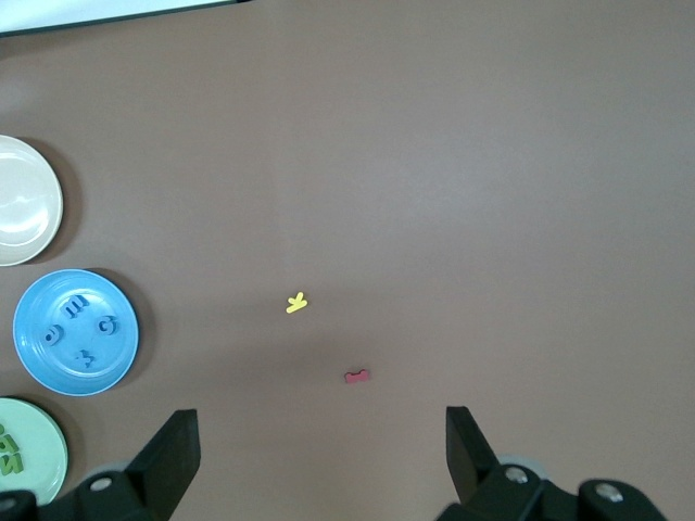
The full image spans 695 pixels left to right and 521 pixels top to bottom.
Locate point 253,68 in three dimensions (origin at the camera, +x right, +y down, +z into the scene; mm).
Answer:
(-143, -288, 621)

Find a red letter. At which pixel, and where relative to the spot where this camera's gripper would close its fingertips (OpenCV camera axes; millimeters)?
(358, 378), offset (25, 118, 478)

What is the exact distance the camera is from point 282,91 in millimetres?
621

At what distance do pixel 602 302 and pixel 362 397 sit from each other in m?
0.386

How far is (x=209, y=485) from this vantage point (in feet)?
2.200

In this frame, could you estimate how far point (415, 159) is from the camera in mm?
618

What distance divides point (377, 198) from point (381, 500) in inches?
18.60

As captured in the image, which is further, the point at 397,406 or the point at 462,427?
the point at 397,406

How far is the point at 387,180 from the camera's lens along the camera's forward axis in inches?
24.51

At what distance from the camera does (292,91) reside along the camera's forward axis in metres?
0.620

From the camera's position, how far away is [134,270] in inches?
25.68

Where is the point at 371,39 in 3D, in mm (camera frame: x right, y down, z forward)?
(32, -324, 608)

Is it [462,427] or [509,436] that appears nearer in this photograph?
[462,427]

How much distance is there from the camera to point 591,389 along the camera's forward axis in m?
0.626

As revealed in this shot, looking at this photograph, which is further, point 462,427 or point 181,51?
point 181,51

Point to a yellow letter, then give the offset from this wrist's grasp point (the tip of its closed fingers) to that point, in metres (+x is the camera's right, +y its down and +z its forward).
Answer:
(297, 304), offset (-0.069, 0.004, 0.473)

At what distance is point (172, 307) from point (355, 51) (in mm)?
476

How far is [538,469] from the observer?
2.097 ft

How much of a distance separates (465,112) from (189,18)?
0.432 m
